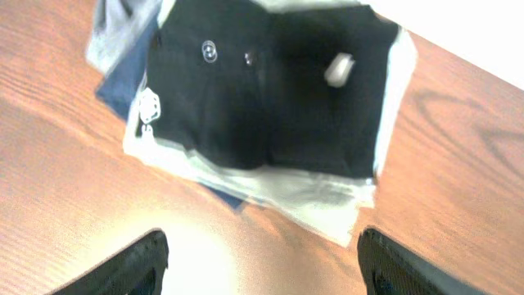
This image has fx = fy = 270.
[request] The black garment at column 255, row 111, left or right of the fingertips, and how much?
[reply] 0.3 in left to line up with the black garment at column 255, row 111.
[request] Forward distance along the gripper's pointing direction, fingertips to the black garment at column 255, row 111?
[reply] 6.3 in forward.
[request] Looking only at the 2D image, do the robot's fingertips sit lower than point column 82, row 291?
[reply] No.
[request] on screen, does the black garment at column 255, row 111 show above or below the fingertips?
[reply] The black garment at column 255, row 111 appears above the fingertips in the camera image.
